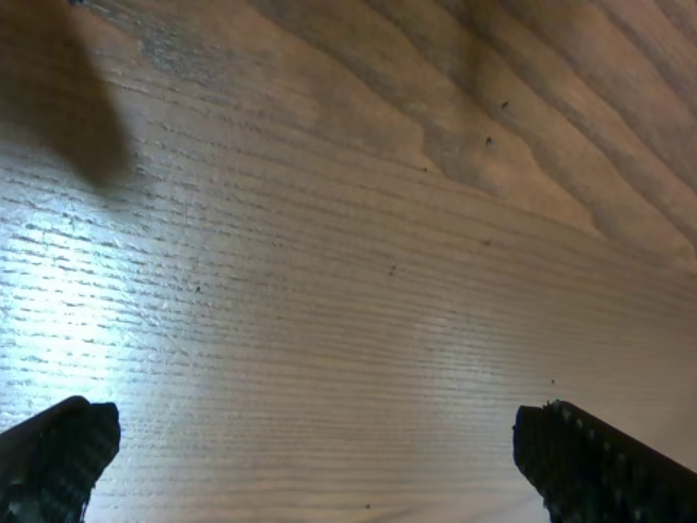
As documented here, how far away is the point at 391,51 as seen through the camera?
12.4 centimetres

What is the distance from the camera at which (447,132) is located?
0.14m

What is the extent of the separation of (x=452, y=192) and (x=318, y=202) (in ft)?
0.15

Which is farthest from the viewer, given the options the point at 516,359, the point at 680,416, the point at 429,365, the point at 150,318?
the point at 680,416

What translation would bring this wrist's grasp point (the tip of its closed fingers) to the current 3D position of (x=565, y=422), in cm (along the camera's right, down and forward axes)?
(4.8, -0.3, -0.3)

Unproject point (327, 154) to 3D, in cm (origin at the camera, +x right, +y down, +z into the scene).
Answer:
(-0.6, -3.0, 13.2)

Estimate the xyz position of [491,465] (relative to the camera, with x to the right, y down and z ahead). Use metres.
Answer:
(0.083, 0.120, 0.281)

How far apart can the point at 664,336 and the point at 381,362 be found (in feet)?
0.61

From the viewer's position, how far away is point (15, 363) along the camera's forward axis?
127 mm

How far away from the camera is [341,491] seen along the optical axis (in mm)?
231

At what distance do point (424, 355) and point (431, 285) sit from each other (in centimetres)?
3.7

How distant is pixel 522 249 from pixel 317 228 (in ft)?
0.29

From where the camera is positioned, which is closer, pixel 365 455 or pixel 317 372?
pixel 317 372

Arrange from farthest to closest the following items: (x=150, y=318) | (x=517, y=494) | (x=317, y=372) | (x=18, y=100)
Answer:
(x=517, y=494), (x=317, y=372), (x=150, y=318), (x=18, y=100)

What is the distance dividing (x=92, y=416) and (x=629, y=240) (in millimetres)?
215

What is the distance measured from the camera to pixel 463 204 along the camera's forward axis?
16.2 centimetres

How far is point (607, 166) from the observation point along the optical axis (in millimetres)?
181

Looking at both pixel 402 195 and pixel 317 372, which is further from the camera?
pixel 317 372

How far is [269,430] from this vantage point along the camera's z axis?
186 millimetres

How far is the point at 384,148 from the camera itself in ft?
0.45

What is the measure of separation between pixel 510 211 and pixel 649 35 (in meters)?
0.07

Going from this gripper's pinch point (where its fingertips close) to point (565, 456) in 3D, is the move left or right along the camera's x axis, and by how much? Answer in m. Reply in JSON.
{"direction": "right", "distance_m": 0.048}

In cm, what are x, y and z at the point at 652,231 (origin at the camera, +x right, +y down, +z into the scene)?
(13.4, -1.3, 21.6)

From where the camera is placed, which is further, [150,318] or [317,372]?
[317,372]

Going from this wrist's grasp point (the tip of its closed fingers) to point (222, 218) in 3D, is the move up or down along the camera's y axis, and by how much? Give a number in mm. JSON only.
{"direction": "up", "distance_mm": 46}

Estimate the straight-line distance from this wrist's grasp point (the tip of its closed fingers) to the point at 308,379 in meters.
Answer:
0.09

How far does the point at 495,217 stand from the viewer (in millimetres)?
172
